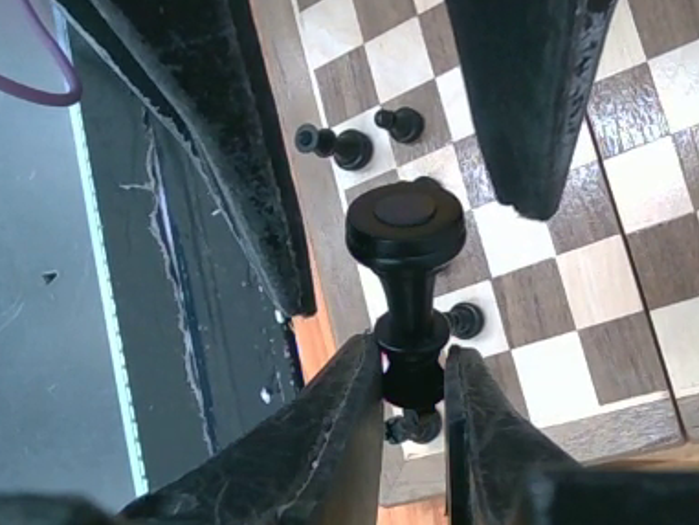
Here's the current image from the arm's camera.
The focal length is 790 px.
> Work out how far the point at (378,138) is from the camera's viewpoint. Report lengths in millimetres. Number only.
360
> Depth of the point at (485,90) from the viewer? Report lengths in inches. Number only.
4.8
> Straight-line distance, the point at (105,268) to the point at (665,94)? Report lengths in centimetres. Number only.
34.2
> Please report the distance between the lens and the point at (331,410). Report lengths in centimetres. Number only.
10.8
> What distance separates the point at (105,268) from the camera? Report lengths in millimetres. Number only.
494
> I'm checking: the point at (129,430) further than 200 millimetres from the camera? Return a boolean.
true
